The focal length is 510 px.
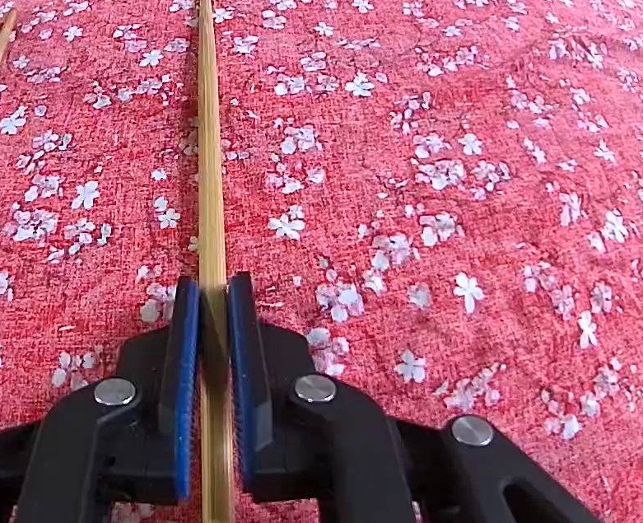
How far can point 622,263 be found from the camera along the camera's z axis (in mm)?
152

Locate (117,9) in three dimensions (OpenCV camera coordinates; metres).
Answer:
(-0.092, -0.115, 0.199)

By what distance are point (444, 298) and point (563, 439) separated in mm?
54

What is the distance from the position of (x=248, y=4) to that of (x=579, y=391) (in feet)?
0.66

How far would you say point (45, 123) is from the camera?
160 millimetres

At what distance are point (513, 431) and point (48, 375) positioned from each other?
121mm

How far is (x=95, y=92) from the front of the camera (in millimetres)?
170

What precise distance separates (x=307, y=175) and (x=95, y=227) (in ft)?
0.22

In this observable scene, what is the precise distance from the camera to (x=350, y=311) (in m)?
0.14

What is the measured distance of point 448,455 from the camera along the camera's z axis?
0.242 ft

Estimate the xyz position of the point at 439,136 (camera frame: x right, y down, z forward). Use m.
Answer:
(0.043, -0.043, 0.175)

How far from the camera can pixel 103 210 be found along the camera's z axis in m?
0.14

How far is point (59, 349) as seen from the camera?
0.397 ft

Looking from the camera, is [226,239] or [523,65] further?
[523,65]

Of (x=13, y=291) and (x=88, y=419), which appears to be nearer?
(x=88, y=419)

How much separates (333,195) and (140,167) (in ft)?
0.20

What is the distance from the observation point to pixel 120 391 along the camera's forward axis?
0.259 ft

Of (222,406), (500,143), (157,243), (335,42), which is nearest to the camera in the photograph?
(222,406)

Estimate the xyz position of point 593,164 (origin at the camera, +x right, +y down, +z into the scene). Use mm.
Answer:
(106, -31, 173)

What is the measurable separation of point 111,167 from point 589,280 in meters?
0.16

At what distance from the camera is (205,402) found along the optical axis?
0.12 meters

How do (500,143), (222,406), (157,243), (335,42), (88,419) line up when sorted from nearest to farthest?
(88,419), (222,406), (157,243), (500,143), (335,42)

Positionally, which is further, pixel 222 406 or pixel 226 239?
pixel 226 239
